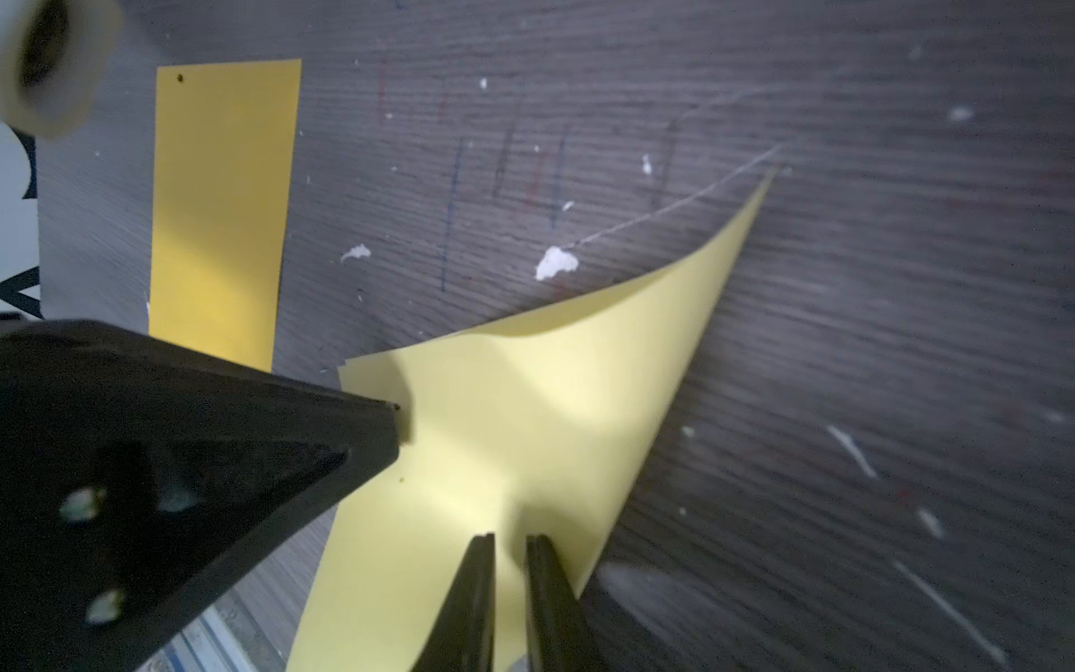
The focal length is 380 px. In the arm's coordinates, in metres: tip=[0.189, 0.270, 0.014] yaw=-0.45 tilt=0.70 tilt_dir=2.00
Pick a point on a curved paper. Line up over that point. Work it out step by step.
Curved paper: at (535, 400)
Where the gripper would land: (521, 552)
Gap right in the image ≈ 0.004 m
Gap up in the image ≈ 0.038 m
Image right, in the arm's axes = (cos(yaw), sin(yaw)) = (cos(-0.45), sin(-0.45)) = (0.900, -0.435)
Image up, in the arm's axes = (-sin(yaw), cos(yaw)) = (0.435, 0.900)
Move = gap right × image right + gap up × image up = 0.004 × (0.900, -0.435) + 0.038 × (0.435, 0.900) = (0.020, 0.032) m
New position = tip + move = (0.189, 0.270) + (0.020, 0.032) = (0.209, 0.302) m
Length of the move = √(0.020² + 0.032²) = 0.038 m
Already lined up (within 0.02 m)? 0.038 ≥ 0.02, so no
